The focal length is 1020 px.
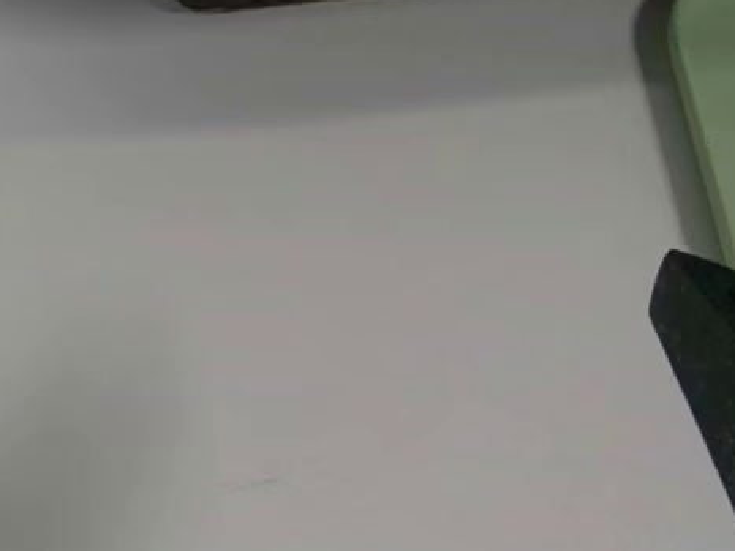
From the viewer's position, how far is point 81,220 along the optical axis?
331 millimetres

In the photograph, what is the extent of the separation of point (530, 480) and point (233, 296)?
0.106 metres

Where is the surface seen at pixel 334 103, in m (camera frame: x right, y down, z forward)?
(-0.013, -0.059, 0.355)

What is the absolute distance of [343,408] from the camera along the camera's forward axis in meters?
0.311

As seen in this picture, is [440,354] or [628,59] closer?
[440,354]

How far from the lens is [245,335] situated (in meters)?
0.318

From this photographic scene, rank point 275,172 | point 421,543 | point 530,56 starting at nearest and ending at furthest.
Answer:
point 421,543
point 275,172
point 530,56

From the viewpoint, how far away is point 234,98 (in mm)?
354

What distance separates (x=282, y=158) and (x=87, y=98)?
73 mm

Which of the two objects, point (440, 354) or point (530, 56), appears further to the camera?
point (530, 56)

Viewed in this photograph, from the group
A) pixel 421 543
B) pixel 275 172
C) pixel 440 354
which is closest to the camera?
pixel 421 543

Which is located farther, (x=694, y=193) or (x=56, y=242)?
(x=694, y=193)

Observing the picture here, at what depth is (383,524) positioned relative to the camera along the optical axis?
0.297 m

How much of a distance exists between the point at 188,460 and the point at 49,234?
9.1 cm

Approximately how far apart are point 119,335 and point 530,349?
127mm

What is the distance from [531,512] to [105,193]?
0.169 meters

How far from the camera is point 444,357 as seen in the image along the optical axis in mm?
320

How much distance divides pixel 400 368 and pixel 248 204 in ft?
0.243

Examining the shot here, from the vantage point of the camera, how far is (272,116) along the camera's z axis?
0.351 metres

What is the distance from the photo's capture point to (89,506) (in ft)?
0.959

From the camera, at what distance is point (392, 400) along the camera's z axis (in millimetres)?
313

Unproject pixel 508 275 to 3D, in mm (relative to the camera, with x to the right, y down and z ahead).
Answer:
(43, 0, 332)

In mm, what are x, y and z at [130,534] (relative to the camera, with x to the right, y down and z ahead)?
(-70, 76, 290)
